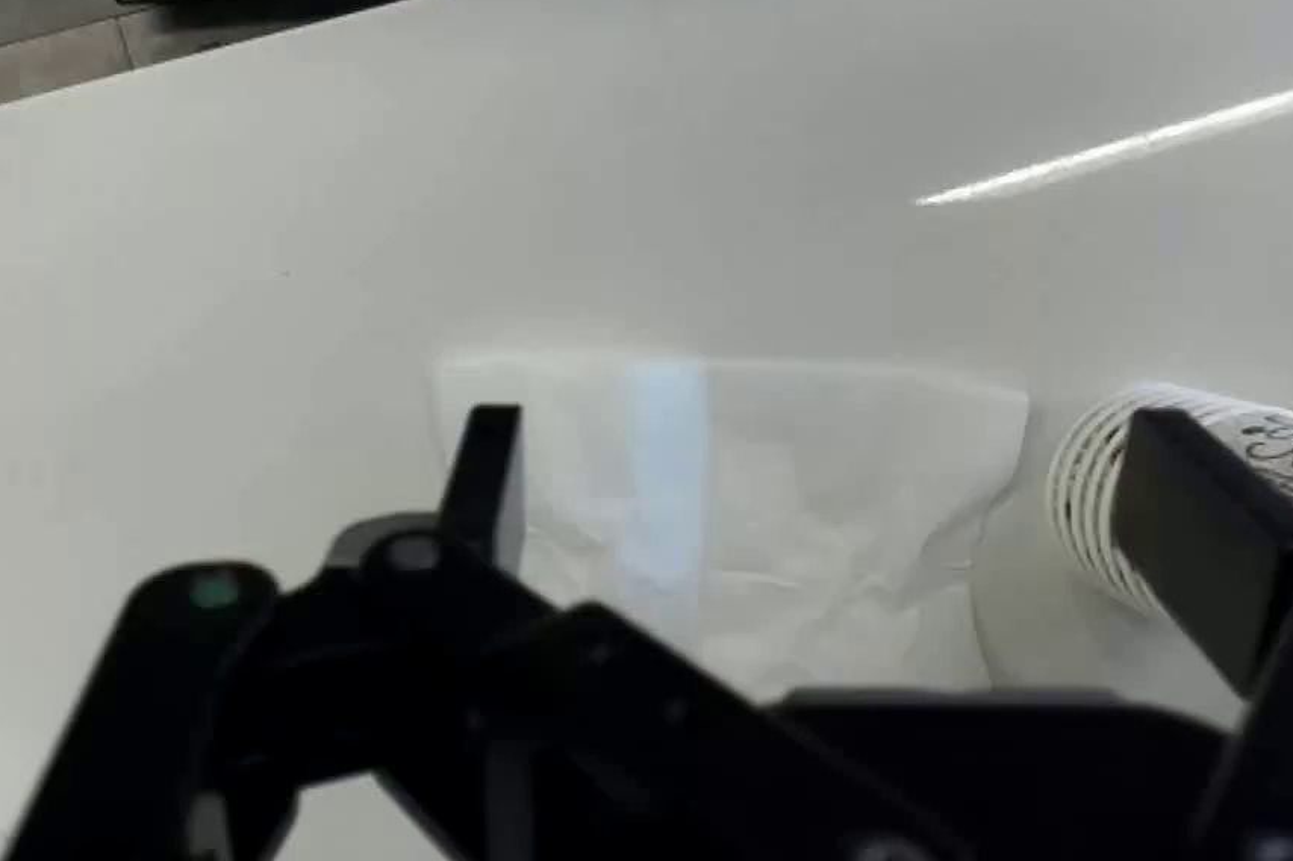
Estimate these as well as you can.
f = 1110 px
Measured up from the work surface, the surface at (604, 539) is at 2.8 centimeters.
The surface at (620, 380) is 2.2 centimeters above the work surface.
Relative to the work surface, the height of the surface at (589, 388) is 2.4 centimeters.
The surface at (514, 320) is 0.0 centimeters above the work surface.
